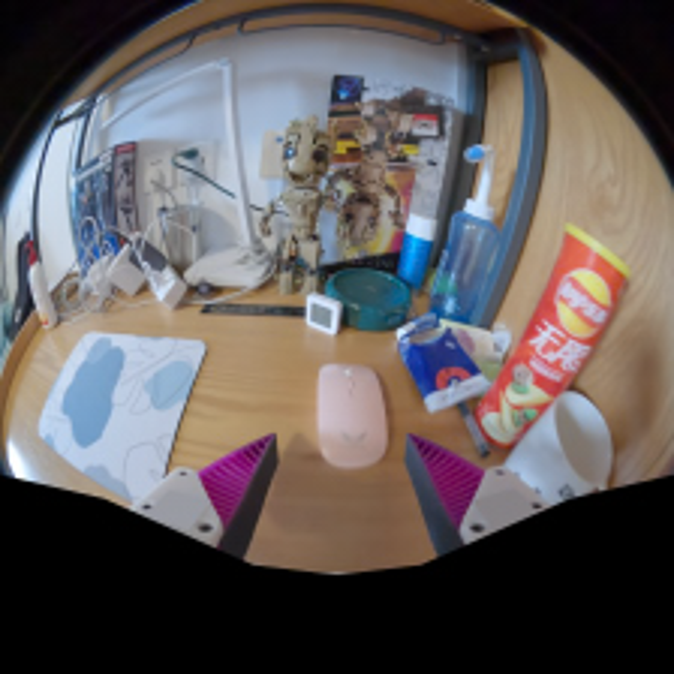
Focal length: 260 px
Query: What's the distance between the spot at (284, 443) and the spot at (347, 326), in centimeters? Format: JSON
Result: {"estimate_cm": 18.2}
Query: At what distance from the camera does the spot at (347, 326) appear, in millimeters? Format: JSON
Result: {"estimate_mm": 346}
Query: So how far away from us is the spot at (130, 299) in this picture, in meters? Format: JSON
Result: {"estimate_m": 0.358}
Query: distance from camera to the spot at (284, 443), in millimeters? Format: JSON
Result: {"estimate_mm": 211}
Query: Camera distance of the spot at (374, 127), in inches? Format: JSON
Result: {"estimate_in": 11.5}
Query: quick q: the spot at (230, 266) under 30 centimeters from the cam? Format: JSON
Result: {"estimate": false}
